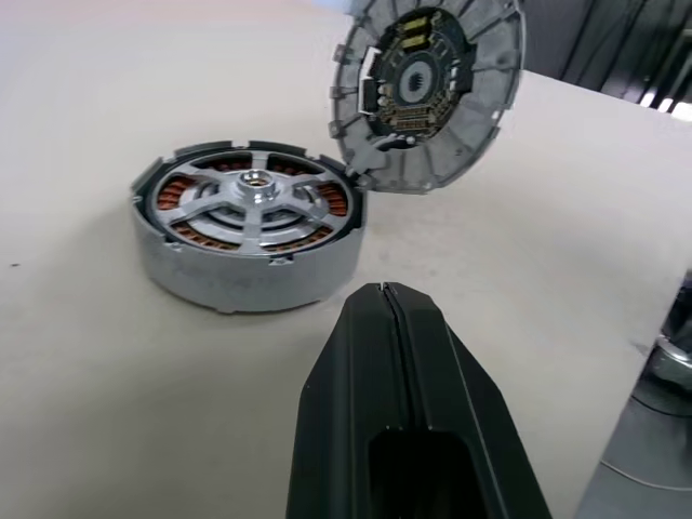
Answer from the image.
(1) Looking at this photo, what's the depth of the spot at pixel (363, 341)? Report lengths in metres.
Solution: 0.068
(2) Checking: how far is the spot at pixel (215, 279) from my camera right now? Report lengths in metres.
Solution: 0.141
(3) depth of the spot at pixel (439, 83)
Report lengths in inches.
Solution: 5.8
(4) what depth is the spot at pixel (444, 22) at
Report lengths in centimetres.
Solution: 14.0
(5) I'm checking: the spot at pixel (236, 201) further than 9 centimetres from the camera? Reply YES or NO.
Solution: YES
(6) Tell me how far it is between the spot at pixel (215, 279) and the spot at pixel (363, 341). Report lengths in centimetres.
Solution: 8.6
